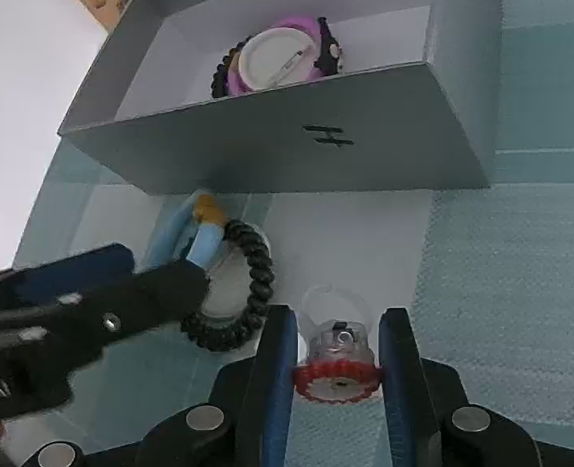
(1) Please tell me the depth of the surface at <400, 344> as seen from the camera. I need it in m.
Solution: 0.102 meters
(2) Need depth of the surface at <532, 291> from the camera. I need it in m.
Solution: 0.131 meters
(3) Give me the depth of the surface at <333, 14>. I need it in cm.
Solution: 21.9 centimeters
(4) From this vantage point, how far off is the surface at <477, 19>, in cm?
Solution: 14.1 centimeters
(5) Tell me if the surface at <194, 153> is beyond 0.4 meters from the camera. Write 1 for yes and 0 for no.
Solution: 0
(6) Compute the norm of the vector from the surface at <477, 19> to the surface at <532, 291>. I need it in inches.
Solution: 3.5 inches
